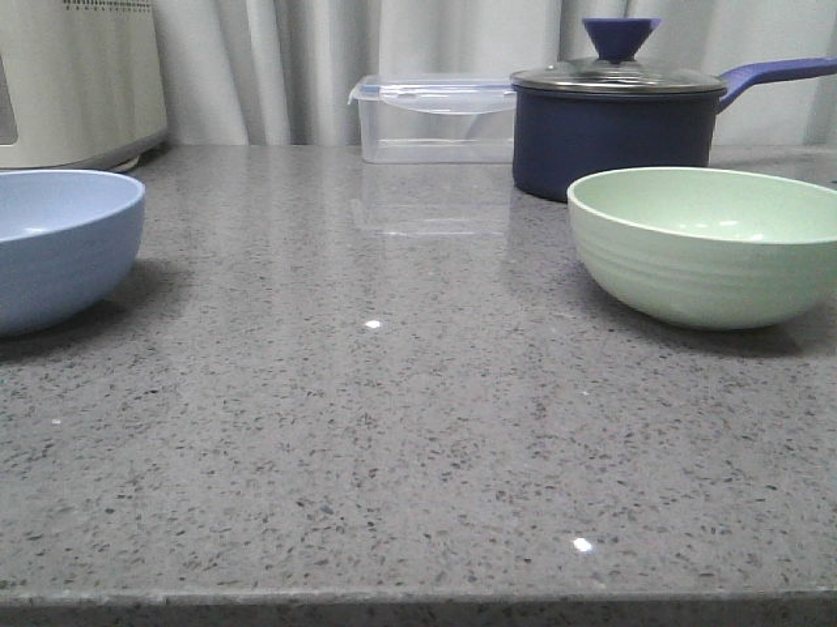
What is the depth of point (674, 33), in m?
0.73
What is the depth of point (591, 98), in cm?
46.8
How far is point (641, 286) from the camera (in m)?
0.28
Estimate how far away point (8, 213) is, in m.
0.36
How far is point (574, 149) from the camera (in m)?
0.49
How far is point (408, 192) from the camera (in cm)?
65.8
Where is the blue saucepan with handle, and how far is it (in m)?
(598, 112), 0.473 m
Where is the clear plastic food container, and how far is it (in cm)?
(447, 119), 81.6 cm
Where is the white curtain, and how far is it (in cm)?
(241, 72), 78.9 cm
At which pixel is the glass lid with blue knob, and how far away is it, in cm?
(617, 69), 51.6 cm
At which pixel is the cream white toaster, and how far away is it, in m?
(85, 79), 0.522 m
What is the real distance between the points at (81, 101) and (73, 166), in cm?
5.3
